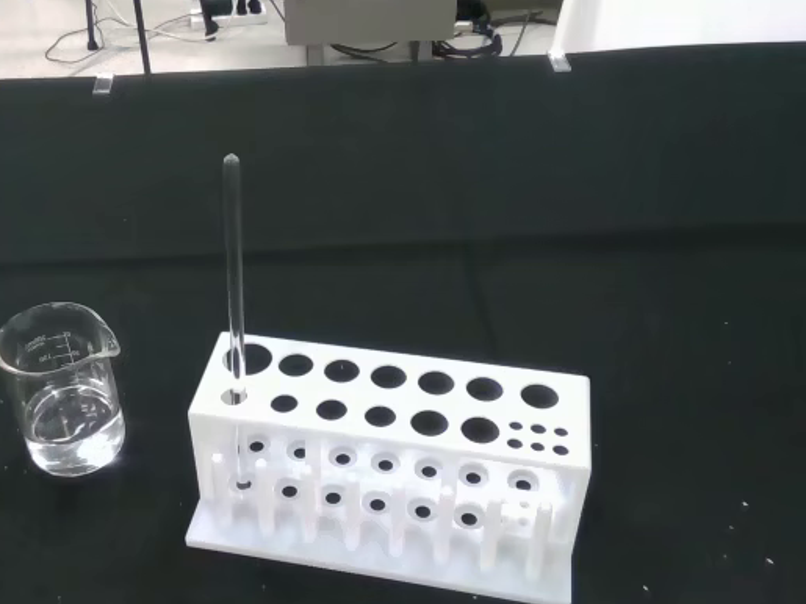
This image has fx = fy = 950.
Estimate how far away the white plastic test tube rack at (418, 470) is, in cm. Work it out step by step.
True size: about 22.6 cm
Opposite edges: (191, 435), (584, 494)
Apparent size = sqrt((584 - 191)^2 + (494 - 435)^2) = 397 px
Depth = focal length * true size / apparent size = 950 * 22.6 / 397 = 54.1 cm
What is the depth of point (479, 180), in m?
0.876
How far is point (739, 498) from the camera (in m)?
0.606
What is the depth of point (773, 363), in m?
0.694
